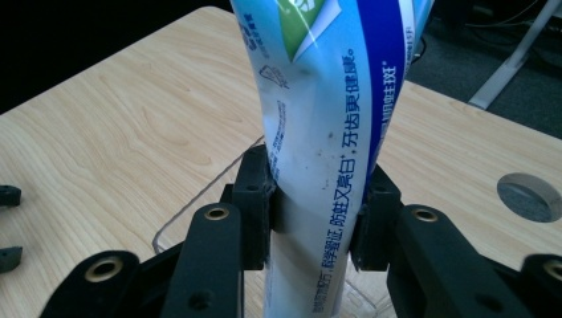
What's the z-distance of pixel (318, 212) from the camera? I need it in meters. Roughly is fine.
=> About 0.08 m
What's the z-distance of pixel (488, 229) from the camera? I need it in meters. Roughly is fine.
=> About 0.23 m
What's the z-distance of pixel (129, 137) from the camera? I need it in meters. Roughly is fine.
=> About 0.34 m
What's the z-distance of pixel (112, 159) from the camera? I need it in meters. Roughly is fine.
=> About 0.32 m
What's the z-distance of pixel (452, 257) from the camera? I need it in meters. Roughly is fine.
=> About 0.06 m
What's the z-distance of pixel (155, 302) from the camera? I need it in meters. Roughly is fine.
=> About 0.06 m
